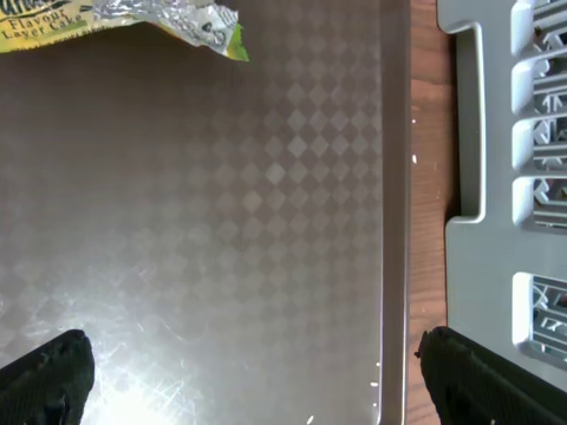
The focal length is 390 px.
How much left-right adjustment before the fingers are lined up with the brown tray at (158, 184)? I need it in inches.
left by 2.3 inches
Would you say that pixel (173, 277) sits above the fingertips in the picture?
yes
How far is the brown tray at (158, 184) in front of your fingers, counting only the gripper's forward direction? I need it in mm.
around 144 millimetres
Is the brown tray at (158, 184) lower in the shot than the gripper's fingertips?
no
